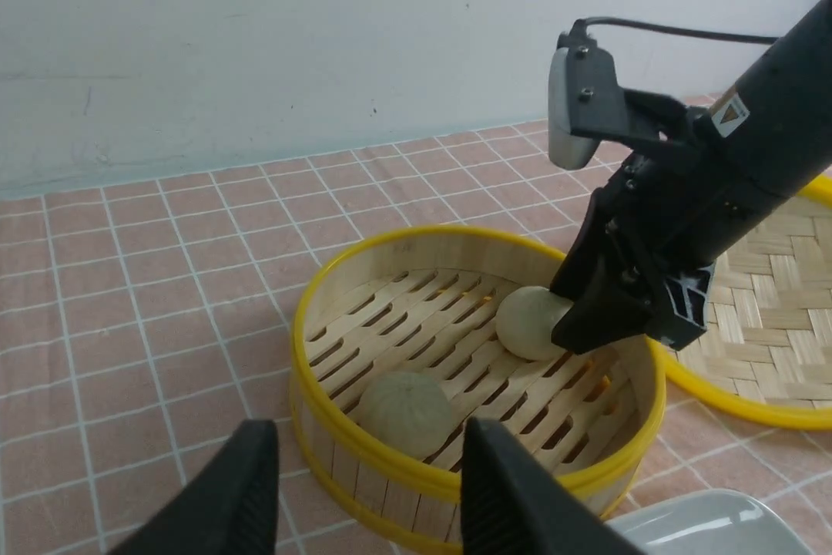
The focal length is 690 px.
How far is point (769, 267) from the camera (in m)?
0.55
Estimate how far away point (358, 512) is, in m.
0.38
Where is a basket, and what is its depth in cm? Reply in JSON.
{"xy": [400, 301], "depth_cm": 49.7}
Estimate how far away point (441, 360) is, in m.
0.46
